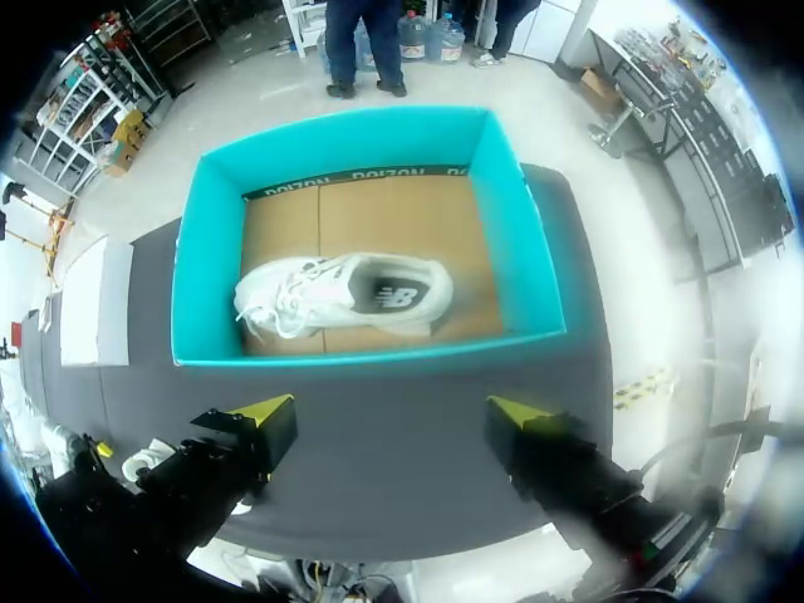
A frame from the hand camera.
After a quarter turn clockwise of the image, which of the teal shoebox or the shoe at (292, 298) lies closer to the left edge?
The shoe
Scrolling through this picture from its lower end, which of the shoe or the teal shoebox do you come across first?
The shoe
